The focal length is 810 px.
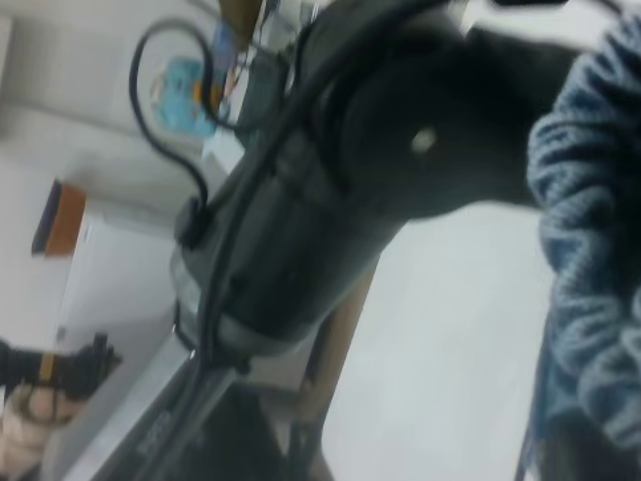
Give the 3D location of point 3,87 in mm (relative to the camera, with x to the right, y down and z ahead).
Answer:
(-1048, -508, 2696)

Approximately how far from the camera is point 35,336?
2974 mm

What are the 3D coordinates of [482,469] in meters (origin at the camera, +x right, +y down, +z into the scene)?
(0.117, 0.166, 0.587)

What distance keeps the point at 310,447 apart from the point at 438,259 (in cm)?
195.5

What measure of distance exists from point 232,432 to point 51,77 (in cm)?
132.2

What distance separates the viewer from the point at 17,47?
266.6 cm

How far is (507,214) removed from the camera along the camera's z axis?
2.052 feet

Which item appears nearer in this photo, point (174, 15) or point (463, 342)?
point (463, 342)

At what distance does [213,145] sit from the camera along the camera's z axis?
2.400m

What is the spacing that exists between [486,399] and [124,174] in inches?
95.58

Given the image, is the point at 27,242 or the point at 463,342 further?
the point at 27,242

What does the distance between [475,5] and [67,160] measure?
2.288 m

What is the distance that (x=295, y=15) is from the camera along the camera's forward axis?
171.4 cm

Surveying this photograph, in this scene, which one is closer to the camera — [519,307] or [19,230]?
[519,307]

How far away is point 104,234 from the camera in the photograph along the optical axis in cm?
262.3

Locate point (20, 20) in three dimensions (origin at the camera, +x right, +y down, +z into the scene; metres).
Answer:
(-0.969, -0.712, 2.641)

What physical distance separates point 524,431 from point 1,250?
2647mm

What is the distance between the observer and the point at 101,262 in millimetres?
2648

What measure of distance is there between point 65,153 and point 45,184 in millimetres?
130

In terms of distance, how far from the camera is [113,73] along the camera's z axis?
274.3cm

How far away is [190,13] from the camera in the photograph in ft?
8.993
